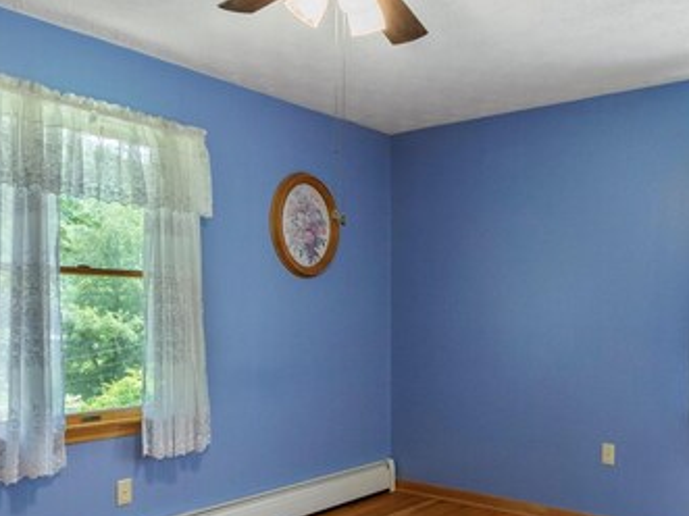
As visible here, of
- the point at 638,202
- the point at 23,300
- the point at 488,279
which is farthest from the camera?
the point at 488,279

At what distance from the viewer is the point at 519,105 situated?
4.05m

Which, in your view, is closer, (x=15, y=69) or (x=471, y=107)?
(x=15, y=69)

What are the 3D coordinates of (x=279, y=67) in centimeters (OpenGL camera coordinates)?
(-31, 100, -366)

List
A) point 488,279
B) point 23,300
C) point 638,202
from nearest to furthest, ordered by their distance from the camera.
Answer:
point 23,300 < point 638,202 < point 488,279

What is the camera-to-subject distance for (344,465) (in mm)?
4402

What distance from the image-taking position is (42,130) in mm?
3127

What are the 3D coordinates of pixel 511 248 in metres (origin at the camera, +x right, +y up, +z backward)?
(1.08, 0.06, -4.15)

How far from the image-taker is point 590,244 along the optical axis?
3.74 metres

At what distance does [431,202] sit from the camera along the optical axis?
4.62 meters

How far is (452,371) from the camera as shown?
14.5ft

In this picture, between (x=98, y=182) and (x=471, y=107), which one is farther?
(x=471, y=107)

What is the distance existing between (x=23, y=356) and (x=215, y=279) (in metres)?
1.07

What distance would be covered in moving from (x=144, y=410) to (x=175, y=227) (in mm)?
914

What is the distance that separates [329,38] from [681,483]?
2913 millimetres

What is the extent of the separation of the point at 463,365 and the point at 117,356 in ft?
6.91

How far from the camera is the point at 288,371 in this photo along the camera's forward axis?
4.14 metres

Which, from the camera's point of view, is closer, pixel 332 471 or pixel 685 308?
pixel 685 308

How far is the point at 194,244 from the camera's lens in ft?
11.8

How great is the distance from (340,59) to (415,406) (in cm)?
242

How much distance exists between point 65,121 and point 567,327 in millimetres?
2802

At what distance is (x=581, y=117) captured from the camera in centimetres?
383

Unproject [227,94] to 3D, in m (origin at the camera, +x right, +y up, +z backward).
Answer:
(-0.62, 0.91, -3.95)
